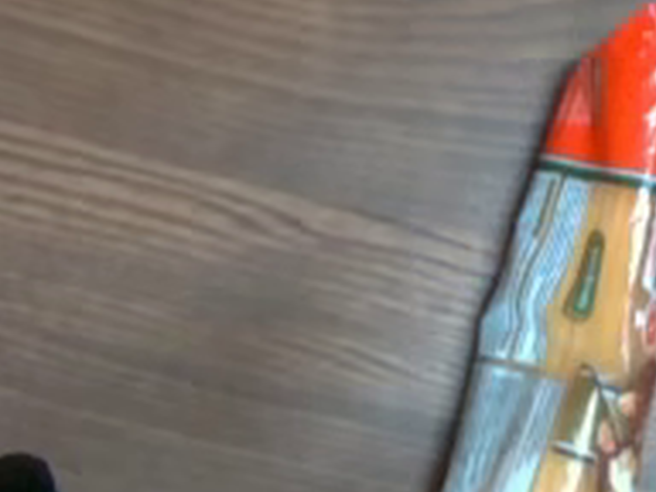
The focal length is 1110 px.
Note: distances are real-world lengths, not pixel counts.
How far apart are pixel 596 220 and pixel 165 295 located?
168mm

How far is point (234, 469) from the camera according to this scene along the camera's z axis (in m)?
0.448

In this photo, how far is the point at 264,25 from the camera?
1.537 feet

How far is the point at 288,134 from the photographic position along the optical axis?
46.2cm

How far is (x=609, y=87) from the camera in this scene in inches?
15.92

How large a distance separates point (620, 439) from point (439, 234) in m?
0.112

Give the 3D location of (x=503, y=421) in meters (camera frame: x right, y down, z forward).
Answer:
(0.063, 0.063, 0.405)

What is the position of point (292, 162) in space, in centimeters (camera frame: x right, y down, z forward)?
(-1.2, -3.4, 46.1)

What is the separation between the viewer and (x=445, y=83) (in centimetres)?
46.0

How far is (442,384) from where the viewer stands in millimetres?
446

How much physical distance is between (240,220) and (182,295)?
0.035 meters

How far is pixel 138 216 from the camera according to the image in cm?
46.2

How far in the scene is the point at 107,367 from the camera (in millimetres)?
457

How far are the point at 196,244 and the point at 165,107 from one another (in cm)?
5.6

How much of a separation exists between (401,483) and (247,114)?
0.514 ft

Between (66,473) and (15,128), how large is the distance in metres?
0.132

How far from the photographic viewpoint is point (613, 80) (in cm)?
40.4

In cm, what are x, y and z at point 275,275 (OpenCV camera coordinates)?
(-1.8, 1.1, 45.6)
